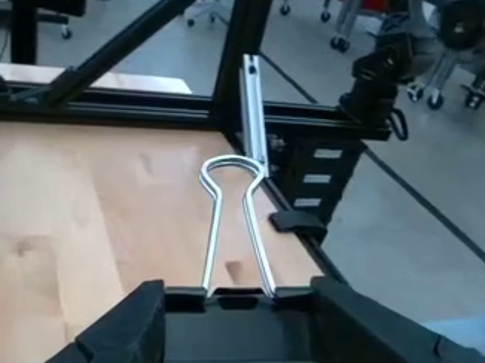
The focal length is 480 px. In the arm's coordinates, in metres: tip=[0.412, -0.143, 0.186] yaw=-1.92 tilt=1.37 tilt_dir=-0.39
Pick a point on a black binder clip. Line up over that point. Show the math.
Black binder clip: at (235, 328)
Where the gripper would land: (235, 294)
Gap right in the image ~ -0.001 m
Gap up in the image ~ -0.011 m
Image right, in the arm's axes = (cos(yaw), sin(yaw)) = (cos(-1.92), sin(-1.92)) = (-0.342, -0.940)
Image up, in the arm's axes = (-sin(yaw), cos(yaw)) = (0.940, -0.342)
Move = gap right * image right + gap up * image up = -0.001 * (-0.342, -0.940) + (-0.011) * (0.940, -0.342) = (-0.010, 0.005) m
Goal = tip + move = (0.412, -0.143) + (-0.010, 0.005) = (0.402, -0.138) m
Length of the move = sqrt((-0.010)**2 + 0.005**2) = 0.011 m
Lined up before the move (within 0.02 m)? 0.011 < 0.02, so yes
